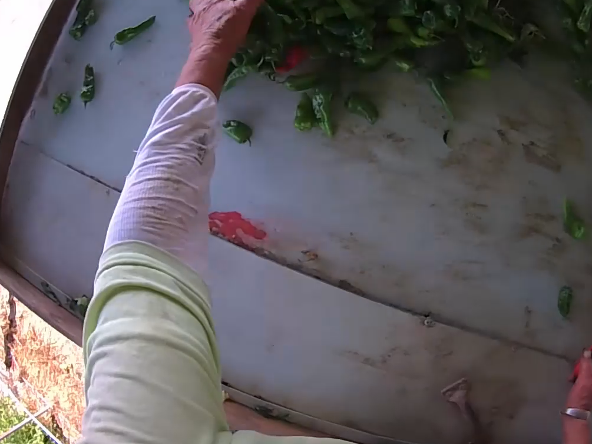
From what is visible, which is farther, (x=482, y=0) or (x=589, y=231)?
(x=589, y=231)

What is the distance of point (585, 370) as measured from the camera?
35.2cm

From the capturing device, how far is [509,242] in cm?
41.5

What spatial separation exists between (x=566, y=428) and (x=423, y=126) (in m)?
0.472

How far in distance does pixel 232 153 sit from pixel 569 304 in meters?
0.513

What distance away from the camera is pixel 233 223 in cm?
45.5

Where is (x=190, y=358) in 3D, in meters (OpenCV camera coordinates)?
(-0.067, 0.085, 0.207)

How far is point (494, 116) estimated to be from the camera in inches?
16.03

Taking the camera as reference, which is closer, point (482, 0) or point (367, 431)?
point (482, 0)

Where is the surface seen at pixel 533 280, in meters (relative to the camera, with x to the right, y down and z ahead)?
(0.324, 0.083, 0.415)

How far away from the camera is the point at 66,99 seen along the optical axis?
462 millimetres

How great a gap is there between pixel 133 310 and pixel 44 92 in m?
0.516

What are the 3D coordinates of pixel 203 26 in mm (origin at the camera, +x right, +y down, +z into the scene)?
(-103, -209, 339)

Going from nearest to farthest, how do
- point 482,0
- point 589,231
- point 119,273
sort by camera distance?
point 119,273, point 482,0, point 589,231

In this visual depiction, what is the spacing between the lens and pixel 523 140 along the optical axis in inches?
15.75

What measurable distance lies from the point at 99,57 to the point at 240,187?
0.320 m

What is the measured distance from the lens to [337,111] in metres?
0.428

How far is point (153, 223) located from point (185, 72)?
16.3cm

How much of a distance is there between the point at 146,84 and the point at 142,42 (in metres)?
0.075

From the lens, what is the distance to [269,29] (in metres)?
0.375

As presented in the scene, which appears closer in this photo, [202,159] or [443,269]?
[202,159]

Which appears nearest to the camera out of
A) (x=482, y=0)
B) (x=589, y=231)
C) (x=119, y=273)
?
(x=119, y=273)

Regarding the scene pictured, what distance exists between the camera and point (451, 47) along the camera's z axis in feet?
1.252
